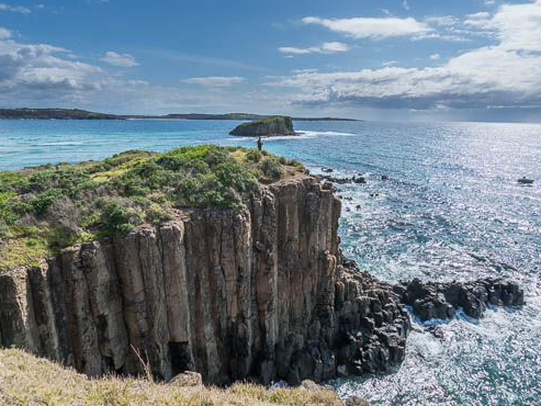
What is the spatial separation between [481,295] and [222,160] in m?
30.4

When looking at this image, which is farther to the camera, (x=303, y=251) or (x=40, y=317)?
(x=303, y=251)

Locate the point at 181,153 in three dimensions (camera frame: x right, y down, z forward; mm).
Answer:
(-7558, -4330, 29619)

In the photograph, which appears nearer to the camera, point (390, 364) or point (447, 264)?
point (390, 364)

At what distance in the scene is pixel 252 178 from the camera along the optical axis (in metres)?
24.4

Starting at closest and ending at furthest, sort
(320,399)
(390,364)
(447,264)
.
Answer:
1. (320,399)
2. (390,364)
3. (447,264)

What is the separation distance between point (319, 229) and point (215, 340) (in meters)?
11.3

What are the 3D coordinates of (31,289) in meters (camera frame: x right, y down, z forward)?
(-10.77, 3.90, 16.39)

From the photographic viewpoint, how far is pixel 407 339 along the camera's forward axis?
29.6 meters

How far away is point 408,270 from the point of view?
4090 centimetres

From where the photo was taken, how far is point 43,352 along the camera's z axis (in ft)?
54.9

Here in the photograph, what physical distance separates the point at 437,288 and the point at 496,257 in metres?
16.0

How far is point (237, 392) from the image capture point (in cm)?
1442

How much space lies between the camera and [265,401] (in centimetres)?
1355

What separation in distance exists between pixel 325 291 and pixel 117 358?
50.4 ft

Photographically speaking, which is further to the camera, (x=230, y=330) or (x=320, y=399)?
(x=230, y=330)

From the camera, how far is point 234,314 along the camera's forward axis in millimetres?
22340

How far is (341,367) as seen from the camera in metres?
26.3

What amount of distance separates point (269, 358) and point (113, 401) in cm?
1433

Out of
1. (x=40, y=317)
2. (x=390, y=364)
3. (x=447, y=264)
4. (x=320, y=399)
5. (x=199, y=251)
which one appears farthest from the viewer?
(x=447, y=264)

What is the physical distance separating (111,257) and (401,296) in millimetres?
28670

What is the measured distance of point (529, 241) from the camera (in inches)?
1876

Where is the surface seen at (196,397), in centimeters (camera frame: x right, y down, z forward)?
(-258, 699, 1245)
